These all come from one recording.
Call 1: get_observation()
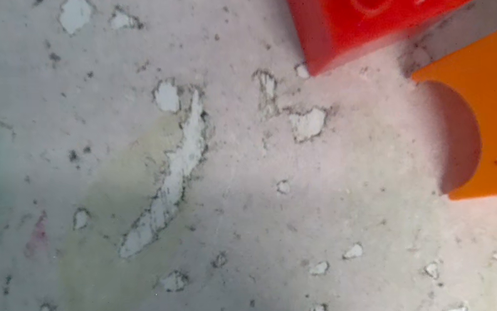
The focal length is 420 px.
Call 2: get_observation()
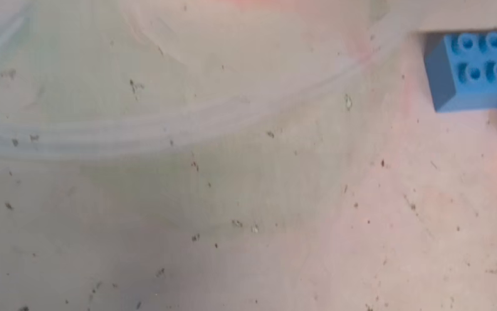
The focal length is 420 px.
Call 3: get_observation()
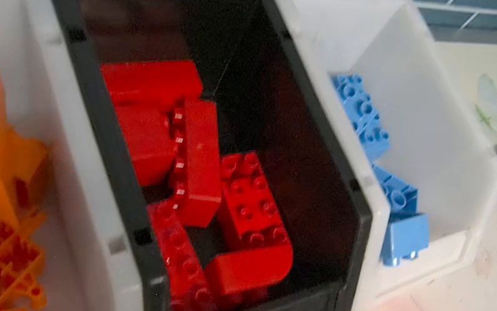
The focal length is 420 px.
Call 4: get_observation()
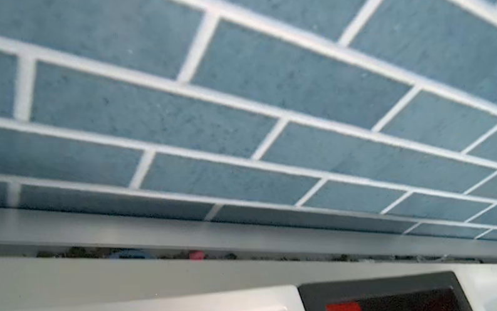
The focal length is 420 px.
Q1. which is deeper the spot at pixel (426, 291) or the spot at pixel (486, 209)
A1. spot at pixel (486, 209)

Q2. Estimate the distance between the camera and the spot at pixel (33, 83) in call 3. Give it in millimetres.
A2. 211

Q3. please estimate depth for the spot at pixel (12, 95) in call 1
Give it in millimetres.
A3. 94

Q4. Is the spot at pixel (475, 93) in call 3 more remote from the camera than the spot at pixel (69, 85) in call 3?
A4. Yep.

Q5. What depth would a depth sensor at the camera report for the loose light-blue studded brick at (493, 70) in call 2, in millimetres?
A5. 227

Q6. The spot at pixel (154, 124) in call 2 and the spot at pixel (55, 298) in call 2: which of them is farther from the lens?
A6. spot at pixel (154, 124) in call 2

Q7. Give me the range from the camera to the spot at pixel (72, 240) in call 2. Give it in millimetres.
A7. 188

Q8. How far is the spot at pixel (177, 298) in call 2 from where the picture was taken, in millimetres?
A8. 185

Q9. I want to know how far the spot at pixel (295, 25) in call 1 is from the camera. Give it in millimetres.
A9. 104

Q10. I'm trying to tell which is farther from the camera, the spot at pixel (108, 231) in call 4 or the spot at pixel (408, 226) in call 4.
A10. spot at pixel (408, 226) in call 4

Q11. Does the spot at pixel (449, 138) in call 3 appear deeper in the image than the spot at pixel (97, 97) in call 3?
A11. Yep.

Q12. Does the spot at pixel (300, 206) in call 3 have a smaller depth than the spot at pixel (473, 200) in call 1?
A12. Nope.

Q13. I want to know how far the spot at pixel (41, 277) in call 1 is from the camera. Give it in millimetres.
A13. 93

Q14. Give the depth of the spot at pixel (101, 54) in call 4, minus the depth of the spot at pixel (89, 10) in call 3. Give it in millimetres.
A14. -36

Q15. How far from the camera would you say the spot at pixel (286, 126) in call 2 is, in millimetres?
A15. 224

